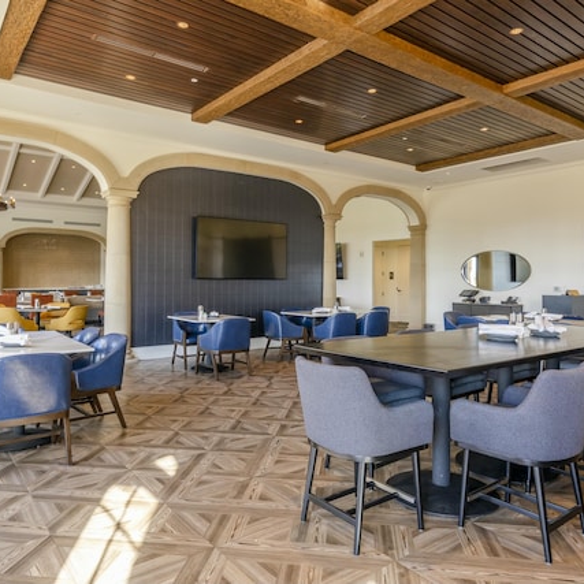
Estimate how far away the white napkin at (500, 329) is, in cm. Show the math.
Edge pixels: (478, 328), (528, 332)
Real size ≈ 37.7 cm
Apparent size = √((528 - 478)² + (332 - 328)²) = 50 px
Focal length ≈ 490 px
Depth = focal length · real size / apparent size = 490 · 37.7 / 50 = 369.5 cm
